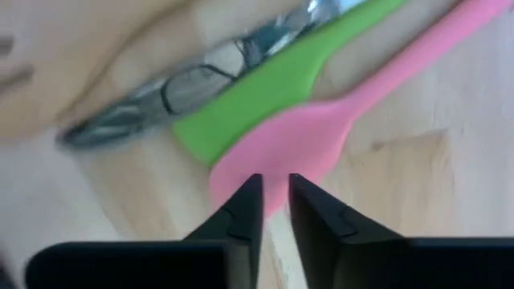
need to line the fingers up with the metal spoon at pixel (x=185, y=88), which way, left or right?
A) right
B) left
B
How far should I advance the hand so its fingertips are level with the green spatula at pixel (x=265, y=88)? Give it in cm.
0.8 centimetres.
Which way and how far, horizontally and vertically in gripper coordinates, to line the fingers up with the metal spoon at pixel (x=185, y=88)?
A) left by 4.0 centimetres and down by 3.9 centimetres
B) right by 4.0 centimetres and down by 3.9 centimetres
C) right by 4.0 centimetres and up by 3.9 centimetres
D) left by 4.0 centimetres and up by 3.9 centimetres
D
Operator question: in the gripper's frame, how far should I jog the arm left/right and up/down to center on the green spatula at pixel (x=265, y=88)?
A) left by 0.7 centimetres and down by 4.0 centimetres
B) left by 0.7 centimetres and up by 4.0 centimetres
B
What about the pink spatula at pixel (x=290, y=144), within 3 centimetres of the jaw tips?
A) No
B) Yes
B
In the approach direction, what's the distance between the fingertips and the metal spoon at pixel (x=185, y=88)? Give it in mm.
14 millimetres.
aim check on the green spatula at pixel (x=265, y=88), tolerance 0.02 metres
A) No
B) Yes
A
